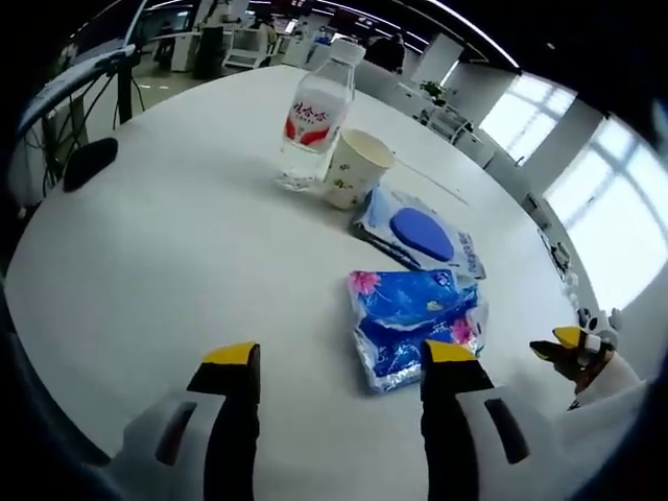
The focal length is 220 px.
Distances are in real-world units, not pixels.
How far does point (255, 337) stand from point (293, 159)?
0.175 meters

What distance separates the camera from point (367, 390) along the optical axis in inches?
6.08

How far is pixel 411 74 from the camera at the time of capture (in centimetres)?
361.5

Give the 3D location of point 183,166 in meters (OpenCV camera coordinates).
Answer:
(-0.191, -0.100, 0.203)

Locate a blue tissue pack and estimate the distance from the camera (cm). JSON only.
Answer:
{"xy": [413, 323], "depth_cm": 16.4}

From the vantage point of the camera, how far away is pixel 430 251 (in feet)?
0.903

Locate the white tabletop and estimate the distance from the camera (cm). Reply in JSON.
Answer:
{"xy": [156, 261], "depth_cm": 13.9}

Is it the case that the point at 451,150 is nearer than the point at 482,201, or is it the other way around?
the point at 482,201

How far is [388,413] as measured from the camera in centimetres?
14.7

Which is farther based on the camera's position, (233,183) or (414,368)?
(233,183)

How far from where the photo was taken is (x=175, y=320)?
0.125 metres

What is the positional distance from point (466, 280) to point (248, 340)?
280mm

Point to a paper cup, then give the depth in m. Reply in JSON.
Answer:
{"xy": [353, 168], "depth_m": 0.212}

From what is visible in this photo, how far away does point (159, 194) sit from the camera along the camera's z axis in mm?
170

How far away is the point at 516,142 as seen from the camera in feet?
7.543

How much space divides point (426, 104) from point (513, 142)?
153.5 cm

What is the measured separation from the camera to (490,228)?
47.1 cm

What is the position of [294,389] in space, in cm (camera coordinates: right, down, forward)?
(-3.4, 10.3, 13.5)

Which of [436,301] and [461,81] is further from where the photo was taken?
[461,81]

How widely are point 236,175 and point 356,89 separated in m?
0.949

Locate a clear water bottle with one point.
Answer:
(308, 123)
